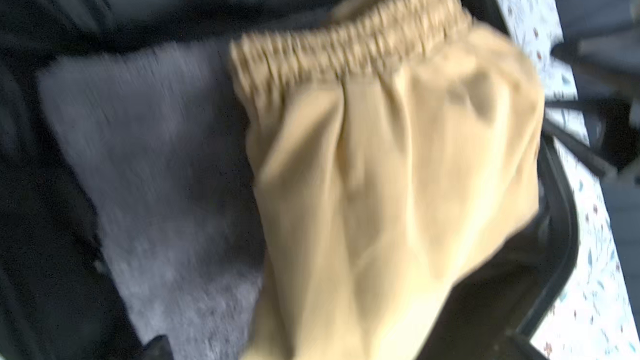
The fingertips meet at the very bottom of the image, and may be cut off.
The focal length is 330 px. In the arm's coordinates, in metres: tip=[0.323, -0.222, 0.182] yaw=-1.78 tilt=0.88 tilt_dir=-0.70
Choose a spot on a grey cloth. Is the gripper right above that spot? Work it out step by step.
Grey cloth: pixel (146, 116)
Spot straight below the gripper: (232, 310)
Offset right in the picture ~ -0.055 m
Offset up in the picture ~ 0.093 m
Picture right, in the arm's axes = (cos(yaw), sin(yaw)) = (cos(-1.78), sin(-1.78)) = (-0.208, -0.978)
Picture up, in the arm's axes = (-sin(yaw), cos(yaw)) = (0.978, -0.208)
Move = offset right * picture right + offset up * picture up = -0.055 * (-0.208, -0.978) + 0.093 * (0.978, -0.208) = (0.102, 0.034) m
Target = tip + move = (0.323, -0.222) + (0.102, 0.034) = (0.425, -0.188) m
Distance to move = sqrt(0.102**2 + 0.034**2) = 0.108 m
Lined up (within 0.02 m)? 0.108 >= 0.02, so no
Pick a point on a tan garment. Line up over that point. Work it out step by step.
Tan garment: pixel (394, 104)
Spot straight below the gripper: (232, 310)
Offset right in the picture ~ 0.058 m
Offset up in the picture ~ 0.100 m
Picture right, in the arm's axes = (cos(yaw), sin(yaw)) = (cos(-1.78), sin(-1.78)) = (-0.208, -0.978)
Picture up, in the arm's axes = (-sin(yaw), cos(yaw)) = (0.978, -0.208)
Move = offset right * picture right + offset up * picture up = 0.058 * (-0.208, -0.978) + 0.100 * (0.978, -0.208) = (0.086, -0.078) m
Target = tip + move = (0.323, -0.222) + (0.086, -0.078) = (0.409, -0.300) m
Distance to move = sqrt(0.086**2 + (-0.078)**2) = 0.116 m
Lined up to begin with (within 0.02 m)? 0.116 >= 0.02, so no
